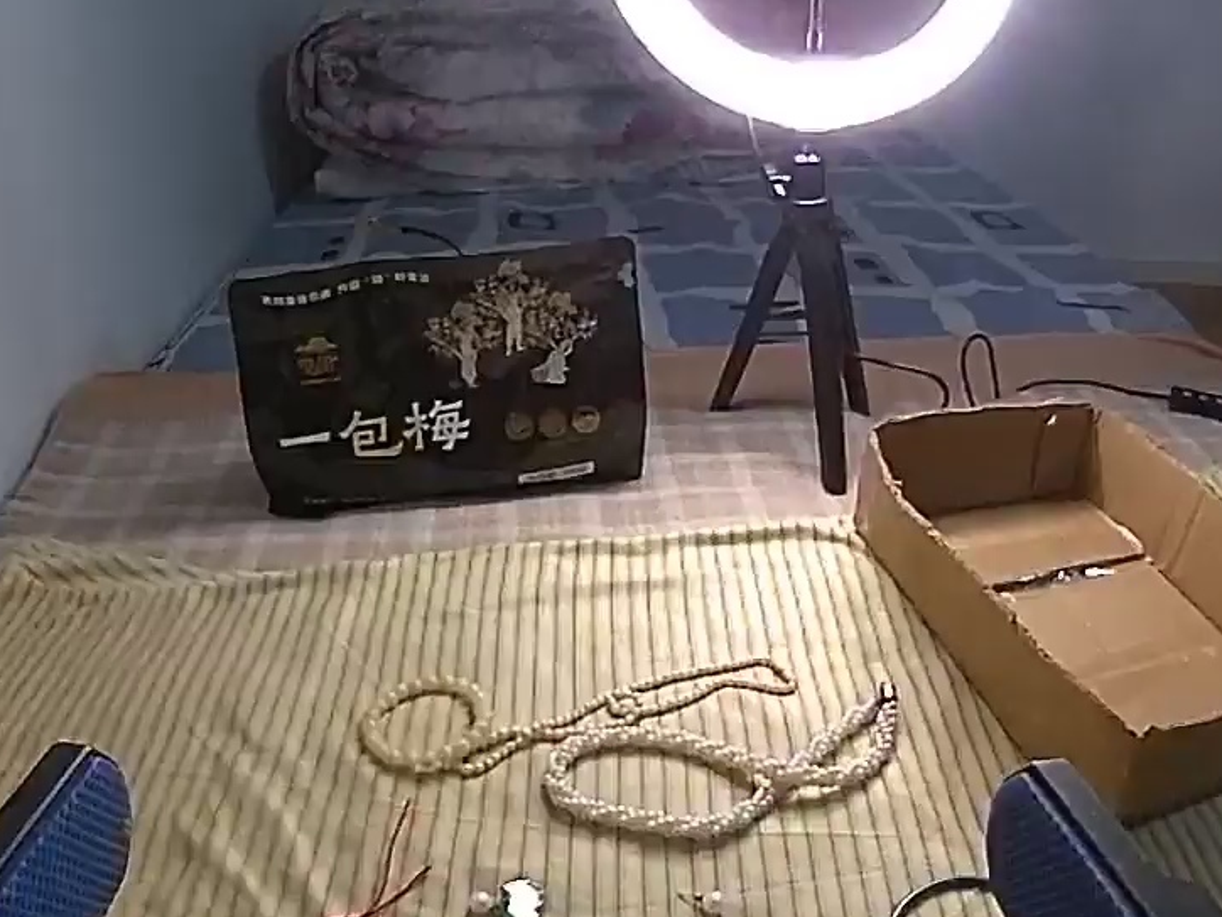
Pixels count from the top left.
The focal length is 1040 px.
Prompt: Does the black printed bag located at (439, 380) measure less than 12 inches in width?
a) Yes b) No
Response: a

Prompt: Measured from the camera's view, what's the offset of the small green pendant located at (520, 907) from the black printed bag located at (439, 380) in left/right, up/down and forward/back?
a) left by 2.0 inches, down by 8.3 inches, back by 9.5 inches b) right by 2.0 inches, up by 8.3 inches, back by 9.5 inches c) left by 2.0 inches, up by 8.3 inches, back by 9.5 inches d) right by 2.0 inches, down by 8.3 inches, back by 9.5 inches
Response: d

